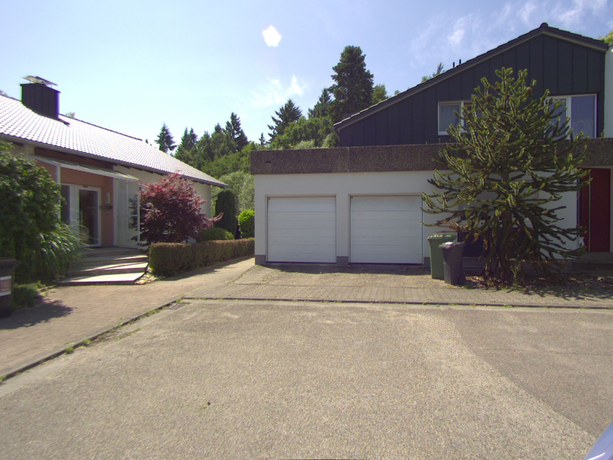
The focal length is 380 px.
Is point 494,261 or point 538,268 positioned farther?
point 494,261

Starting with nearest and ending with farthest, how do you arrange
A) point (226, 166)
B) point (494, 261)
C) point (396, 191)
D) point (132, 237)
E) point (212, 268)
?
point (494, 261), point (396, 191), point (212, 268), point (132, 237), point (226, 166)

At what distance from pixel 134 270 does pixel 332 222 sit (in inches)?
232

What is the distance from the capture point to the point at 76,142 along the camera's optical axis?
13234 mm

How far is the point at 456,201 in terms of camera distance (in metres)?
9.71

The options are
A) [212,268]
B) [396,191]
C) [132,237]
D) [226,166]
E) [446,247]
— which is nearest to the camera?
[446,247]

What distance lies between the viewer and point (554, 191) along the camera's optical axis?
881 cm

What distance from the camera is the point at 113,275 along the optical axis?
10338 millimetres

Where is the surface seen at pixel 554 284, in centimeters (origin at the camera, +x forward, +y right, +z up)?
(829, 559, -119)

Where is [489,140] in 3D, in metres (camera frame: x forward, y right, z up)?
(8.60, 4.24, 1.99)

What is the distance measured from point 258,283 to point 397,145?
5.76 metres

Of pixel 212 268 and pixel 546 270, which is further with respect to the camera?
pixel 212 268

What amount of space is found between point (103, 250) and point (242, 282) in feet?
19.5

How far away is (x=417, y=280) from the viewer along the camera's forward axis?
9.20 m

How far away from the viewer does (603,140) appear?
10004mm

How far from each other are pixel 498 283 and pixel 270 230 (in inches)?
275

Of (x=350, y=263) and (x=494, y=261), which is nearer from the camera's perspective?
(x=494, y=261)

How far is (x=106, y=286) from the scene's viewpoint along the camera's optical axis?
9.18 meters

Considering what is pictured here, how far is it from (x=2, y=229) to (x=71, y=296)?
2.12 meters

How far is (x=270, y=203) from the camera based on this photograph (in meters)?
12.5

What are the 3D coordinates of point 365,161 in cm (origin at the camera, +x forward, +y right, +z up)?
(1153, 182, 201)

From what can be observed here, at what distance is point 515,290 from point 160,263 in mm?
9011

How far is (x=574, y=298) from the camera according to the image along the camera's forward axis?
683cm
